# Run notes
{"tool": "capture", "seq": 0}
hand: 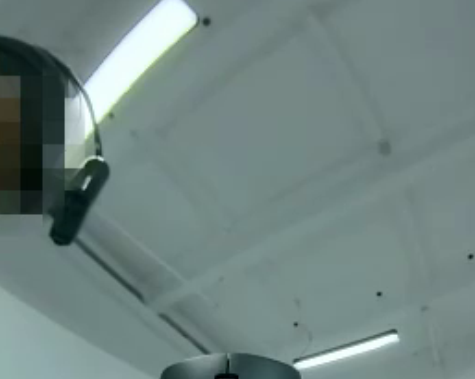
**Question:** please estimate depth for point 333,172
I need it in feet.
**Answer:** Approx. 7.8 ft

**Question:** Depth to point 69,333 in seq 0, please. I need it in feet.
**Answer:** Approx. 6.4 ft

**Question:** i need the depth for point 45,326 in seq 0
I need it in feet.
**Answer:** Approx. 6.0 ft

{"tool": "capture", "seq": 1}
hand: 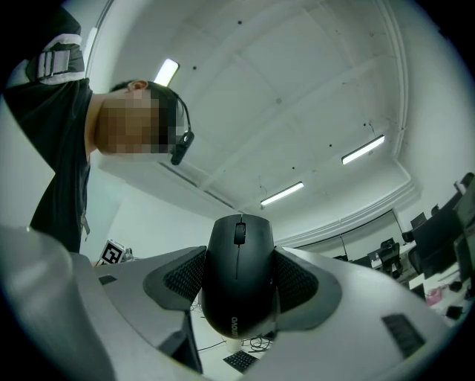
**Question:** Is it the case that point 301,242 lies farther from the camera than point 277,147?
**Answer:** Yes

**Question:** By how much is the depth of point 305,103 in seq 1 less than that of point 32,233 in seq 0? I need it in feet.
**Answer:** 3.0 ft

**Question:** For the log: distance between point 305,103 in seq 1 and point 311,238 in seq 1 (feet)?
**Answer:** Approx. 11.2 ft

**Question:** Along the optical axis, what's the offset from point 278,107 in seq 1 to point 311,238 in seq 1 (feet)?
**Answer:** Approx. 3.9 ft

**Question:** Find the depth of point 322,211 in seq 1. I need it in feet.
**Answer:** Approx. 9.5 ft

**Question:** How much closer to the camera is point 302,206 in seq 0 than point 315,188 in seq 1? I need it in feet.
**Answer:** 2.1 ft

